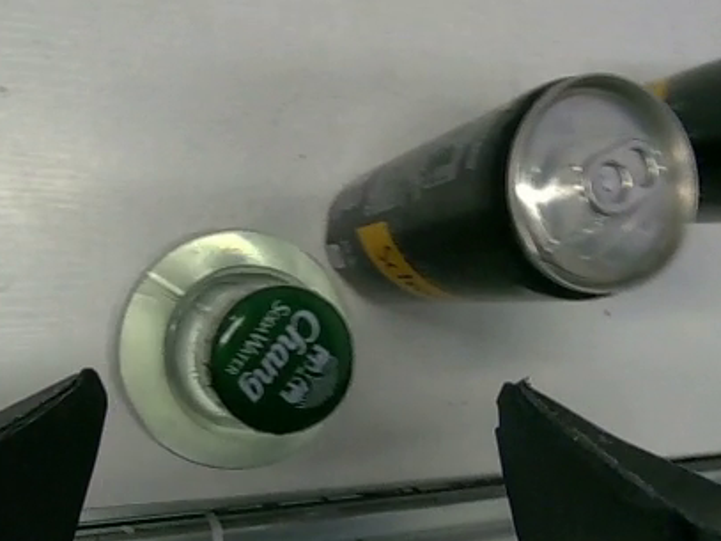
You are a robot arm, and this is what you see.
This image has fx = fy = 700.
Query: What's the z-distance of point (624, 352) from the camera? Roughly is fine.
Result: 0.35m
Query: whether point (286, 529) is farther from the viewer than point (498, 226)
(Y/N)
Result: Y
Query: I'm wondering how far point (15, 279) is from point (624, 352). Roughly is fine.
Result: 0.28m
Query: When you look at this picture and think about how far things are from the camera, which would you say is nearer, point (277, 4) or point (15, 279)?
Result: Point (15, 279)
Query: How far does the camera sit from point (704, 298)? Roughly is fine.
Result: 0.36m
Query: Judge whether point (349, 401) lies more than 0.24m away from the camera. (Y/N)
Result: Y
